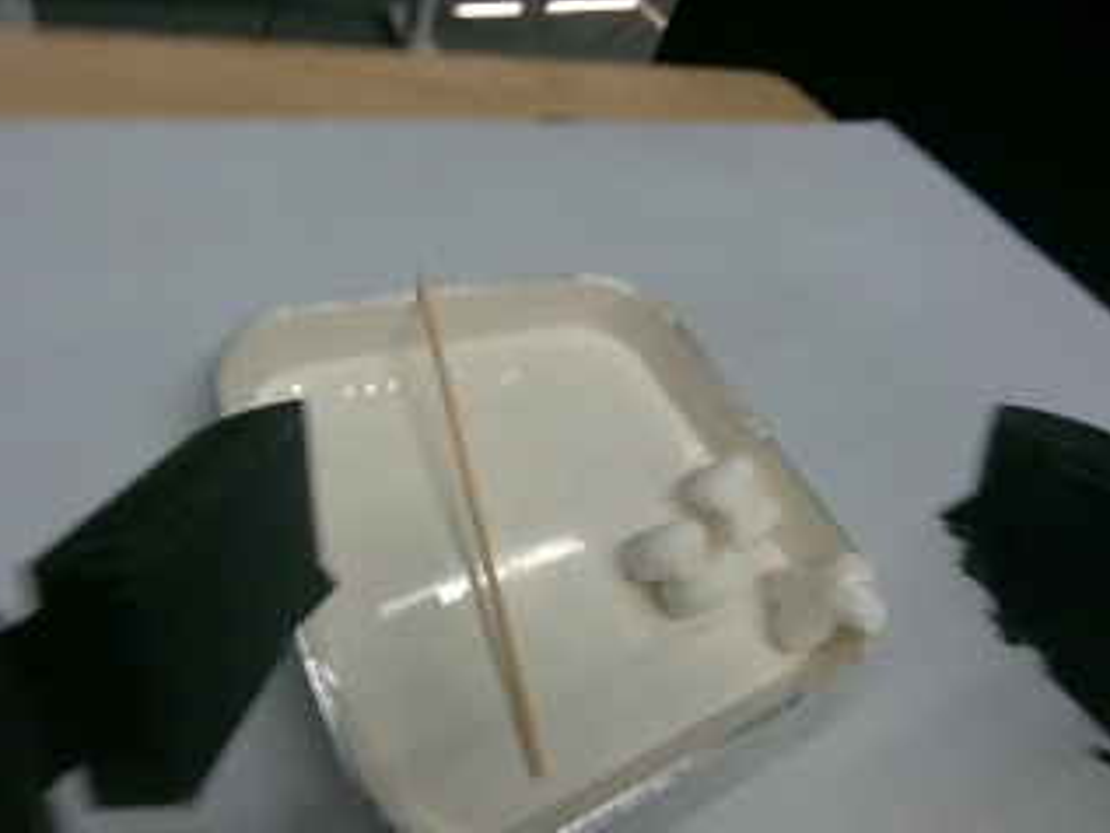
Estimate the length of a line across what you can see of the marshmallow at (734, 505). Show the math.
True size ≈ 2.6 cm
Opposite edges: (707, 465), (758, 541)
Apparent size = sqrt((758 - 707)^2 + (541 - 465)^2) = 92 px
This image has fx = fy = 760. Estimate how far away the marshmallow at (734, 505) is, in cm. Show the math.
Depth = focal length * true size / apparent size = 760 * 2.6 / 92 = 21.5 cm
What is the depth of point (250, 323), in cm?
20.3
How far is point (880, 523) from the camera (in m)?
0.260
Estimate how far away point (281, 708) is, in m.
0.162
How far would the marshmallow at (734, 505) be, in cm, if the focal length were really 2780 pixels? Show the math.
Depth = focal length * true size / apparent size = 2780 * 2.6 / 92 = 78.6 cm
